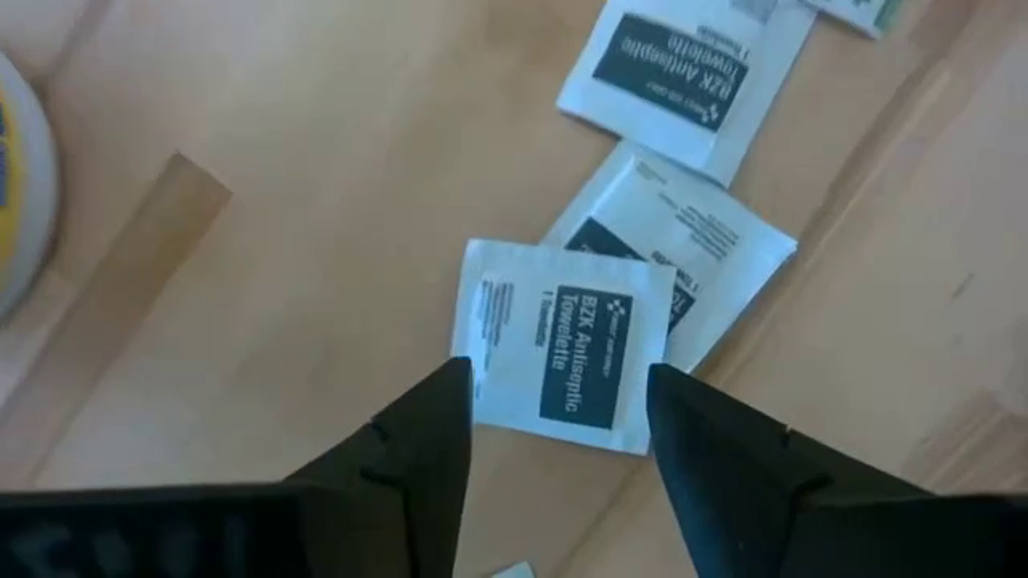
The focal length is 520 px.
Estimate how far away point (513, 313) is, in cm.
14.5
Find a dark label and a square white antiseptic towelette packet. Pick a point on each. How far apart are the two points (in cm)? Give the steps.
Dark label: at (659, 63), depth ~ 14.2 cm
Square white antiseptic towelette packet: at (562, 310), depth ~ 14.3 cm
Gap across the image ~ 7.3 cm
Depth gap = 14.3 - 14.2 = 0.1 cm
Distance = sqrt(gap across the image**2 + depth gap**2) = sqrt(7.3**2 + 0.1**2) = 7.3 cm
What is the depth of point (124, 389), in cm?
15.6
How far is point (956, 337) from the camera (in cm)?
13.6
